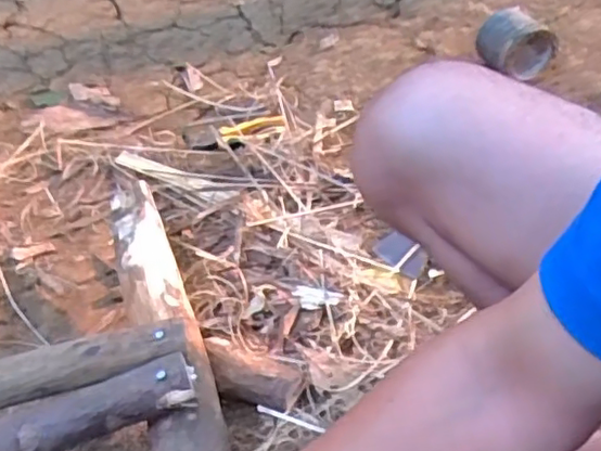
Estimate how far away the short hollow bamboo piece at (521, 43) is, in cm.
102.4
